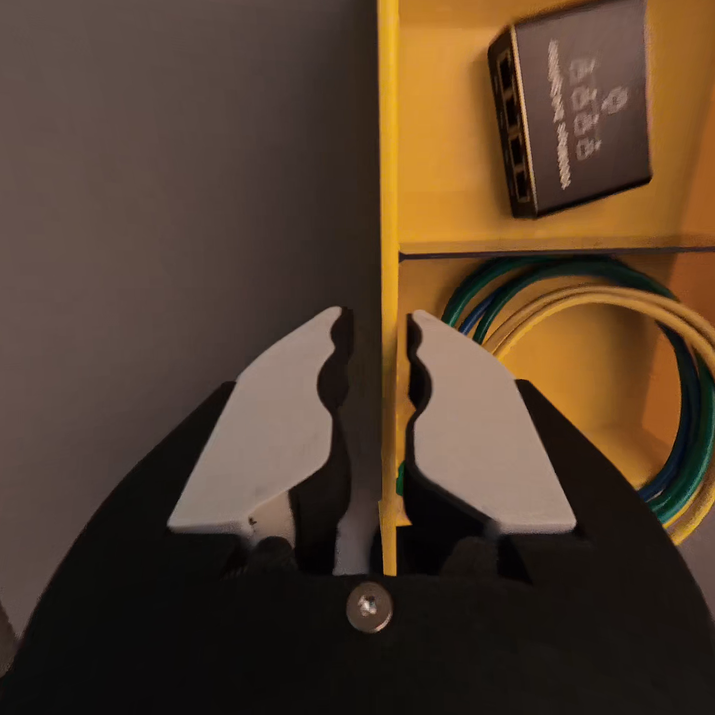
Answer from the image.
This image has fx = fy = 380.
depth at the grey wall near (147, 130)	7.3 in
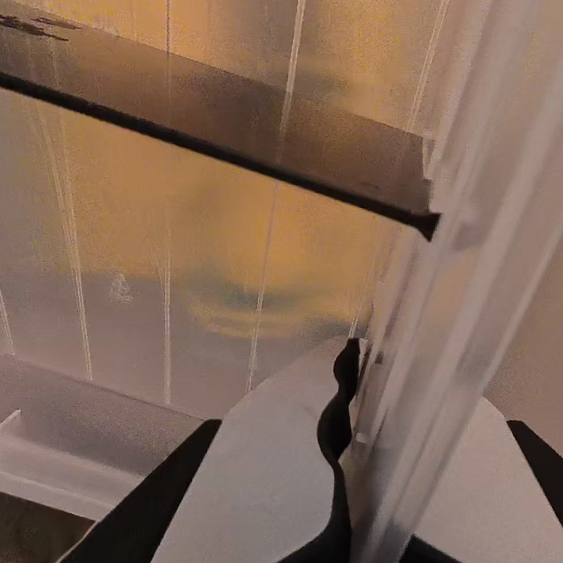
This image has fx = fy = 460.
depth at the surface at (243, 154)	3.3 in
